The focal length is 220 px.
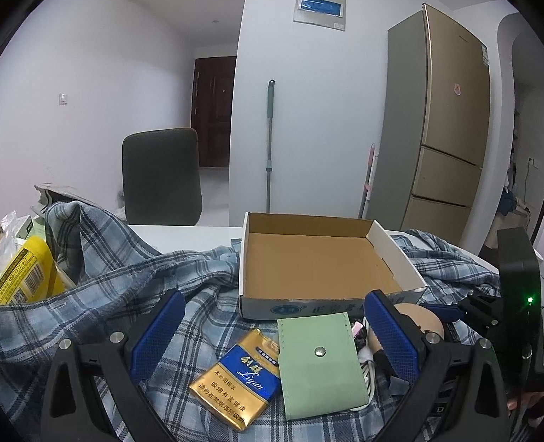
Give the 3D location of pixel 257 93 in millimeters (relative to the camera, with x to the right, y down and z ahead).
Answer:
(-86, -755, 1121)

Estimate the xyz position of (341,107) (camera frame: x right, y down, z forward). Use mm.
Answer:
(420, -695, 1149)

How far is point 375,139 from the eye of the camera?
4.007 feet

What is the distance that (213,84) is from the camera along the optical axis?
10.558ft

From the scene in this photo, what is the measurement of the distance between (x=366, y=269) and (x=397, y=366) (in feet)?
0.88

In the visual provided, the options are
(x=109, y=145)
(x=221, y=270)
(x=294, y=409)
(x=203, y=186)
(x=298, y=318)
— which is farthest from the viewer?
(x=203, y=186)

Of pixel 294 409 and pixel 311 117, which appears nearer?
pixel 294 409

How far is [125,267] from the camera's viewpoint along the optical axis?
0.18 meters

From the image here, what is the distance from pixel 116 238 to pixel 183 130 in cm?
76.8

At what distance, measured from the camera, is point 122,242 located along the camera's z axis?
0.20 metres

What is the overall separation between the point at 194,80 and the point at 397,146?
12.201 ft

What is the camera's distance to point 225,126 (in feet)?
11.64

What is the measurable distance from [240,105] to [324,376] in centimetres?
131.7

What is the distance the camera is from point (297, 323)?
0.600ft

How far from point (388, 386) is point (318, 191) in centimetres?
131.0

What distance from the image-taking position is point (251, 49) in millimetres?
992

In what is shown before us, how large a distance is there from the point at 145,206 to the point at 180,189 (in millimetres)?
191

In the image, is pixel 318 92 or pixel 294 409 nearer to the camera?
pixel 294 409

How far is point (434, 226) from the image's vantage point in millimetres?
930

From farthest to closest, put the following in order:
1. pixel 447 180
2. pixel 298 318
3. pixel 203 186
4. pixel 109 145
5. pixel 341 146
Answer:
pixel 203 186
pixel 109 145
pixel 341 146
pixel 447 180
pixel 298 318

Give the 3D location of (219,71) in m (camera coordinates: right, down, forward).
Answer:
(-0.933, -2.649, 3.111)

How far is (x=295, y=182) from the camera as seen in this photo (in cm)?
135.9

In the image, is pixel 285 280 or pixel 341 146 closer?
pixel 285 280
